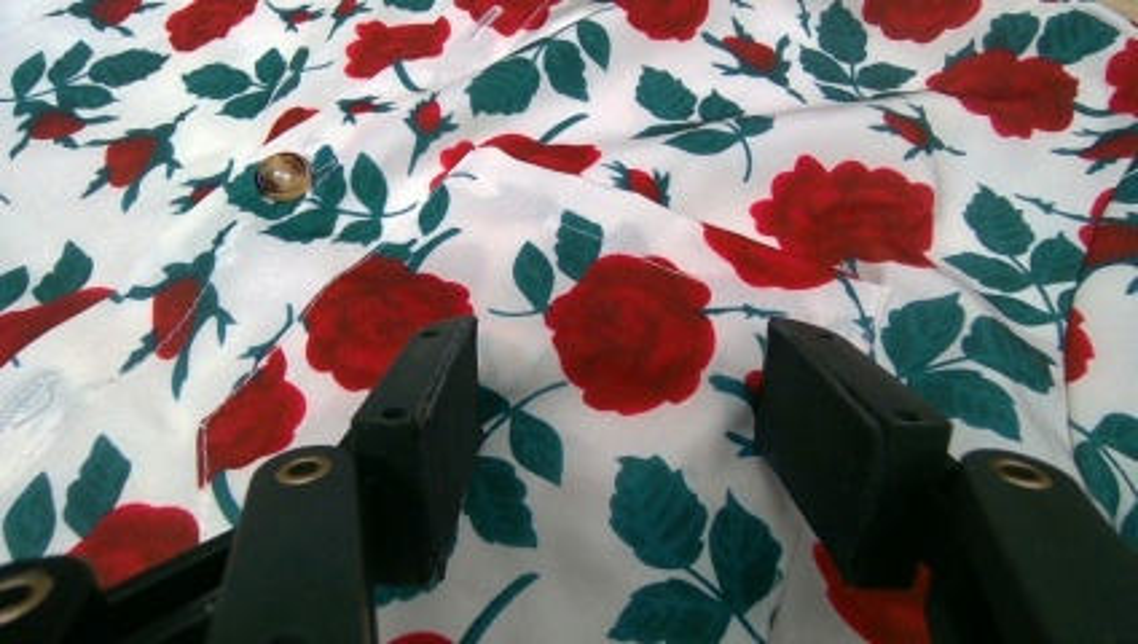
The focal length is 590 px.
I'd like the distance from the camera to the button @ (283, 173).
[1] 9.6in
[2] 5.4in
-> [2] 5.4in
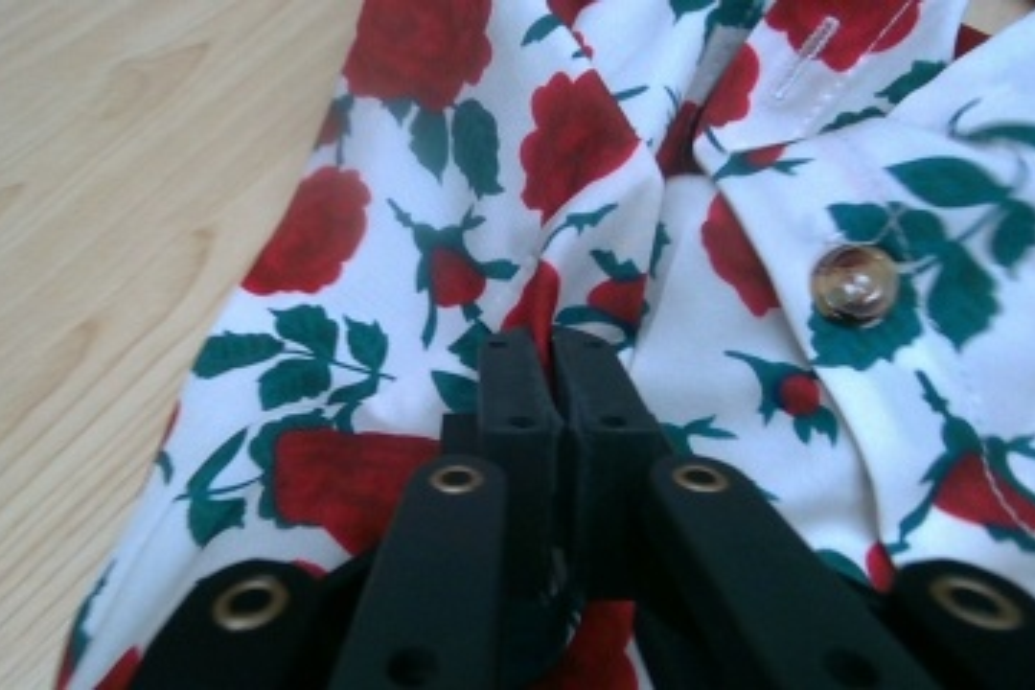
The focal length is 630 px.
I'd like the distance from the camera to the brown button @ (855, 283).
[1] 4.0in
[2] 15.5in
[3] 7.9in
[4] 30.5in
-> [1] 4.0in
